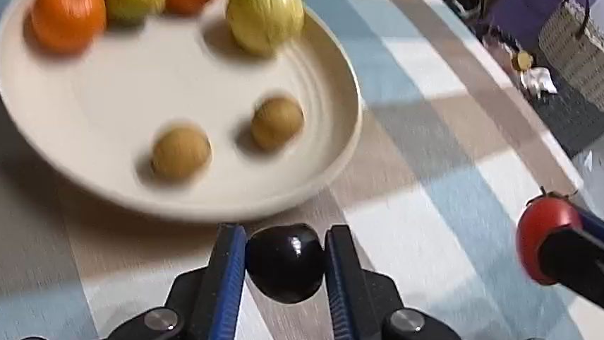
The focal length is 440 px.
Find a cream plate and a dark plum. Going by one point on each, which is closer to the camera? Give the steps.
Cream plate: pixel (127, 133), depth ≈ 22.9 cm
Dark plum: pixel (286, 261), depth ≈ 12.3 cm
Compare the depths: 12.3 < 22.9
Answer: dark plum
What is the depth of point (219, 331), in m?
0.08
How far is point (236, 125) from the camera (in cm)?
26.4
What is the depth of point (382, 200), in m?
0.27
